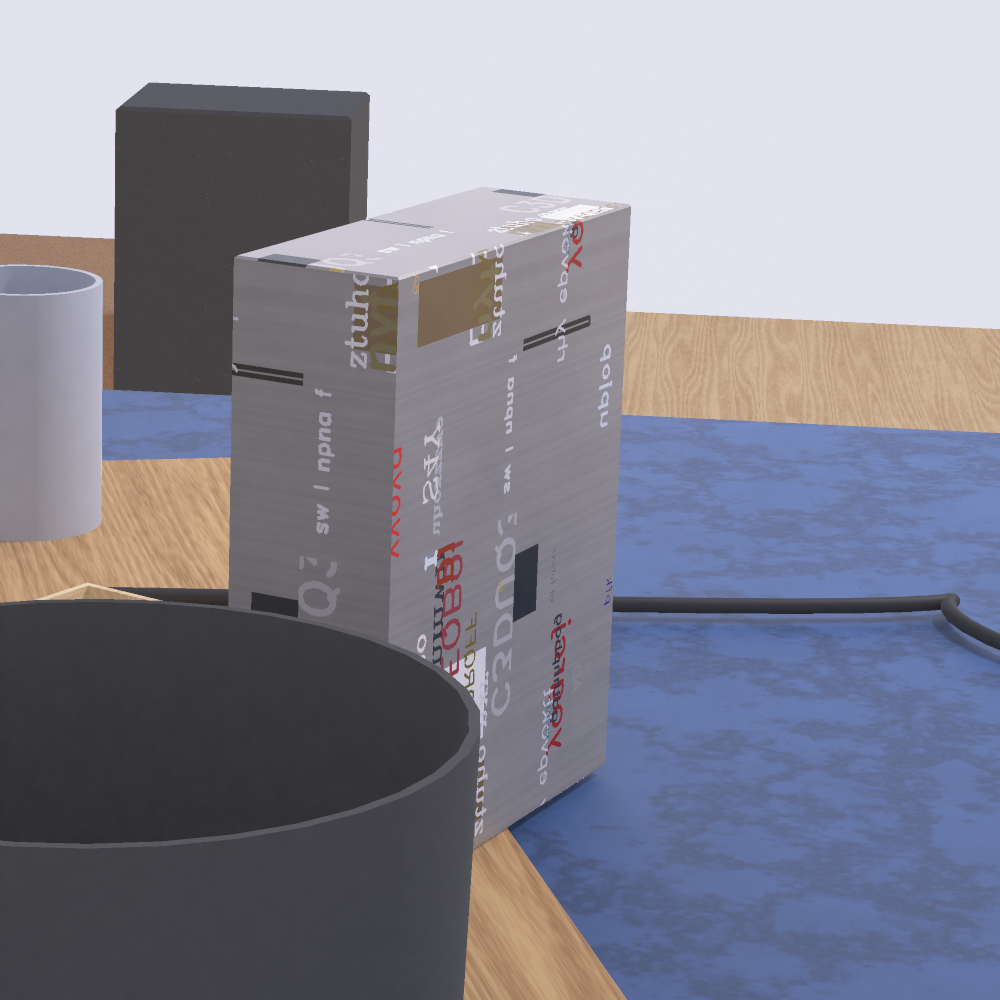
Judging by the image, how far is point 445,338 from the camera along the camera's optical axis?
1022mm

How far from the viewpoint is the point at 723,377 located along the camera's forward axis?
17.415 feet

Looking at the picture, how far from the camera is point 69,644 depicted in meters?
0.95

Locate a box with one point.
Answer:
(445, 458)

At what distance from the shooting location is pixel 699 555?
1.46 meters

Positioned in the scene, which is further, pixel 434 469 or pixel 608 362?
pixel 608 362

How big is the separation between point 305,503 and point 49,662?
0.347ft

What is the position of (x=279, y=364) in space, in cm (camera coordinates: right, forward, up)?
(-6.7, 101.5, 4.1)

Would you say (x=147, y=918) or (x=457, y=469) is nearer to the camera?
(x=147, y=918)

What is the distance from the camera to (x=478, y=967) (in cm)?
100.0

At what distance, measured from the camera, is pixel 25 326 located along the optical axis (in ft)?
4.63

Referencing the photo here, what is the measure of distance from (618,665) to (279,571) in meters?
0.30

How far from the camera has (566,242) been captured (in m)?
1.09

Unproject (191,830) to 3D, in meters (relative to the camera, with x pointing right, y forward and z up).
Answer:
(-0.089, 0.968, -0.096)

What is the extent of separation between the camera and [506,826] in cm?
111.4

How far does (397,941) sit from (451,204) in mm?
364

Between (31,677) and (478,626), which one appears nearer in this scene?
(31,677)

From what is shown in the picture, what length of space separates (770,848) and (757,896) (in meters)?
0.04
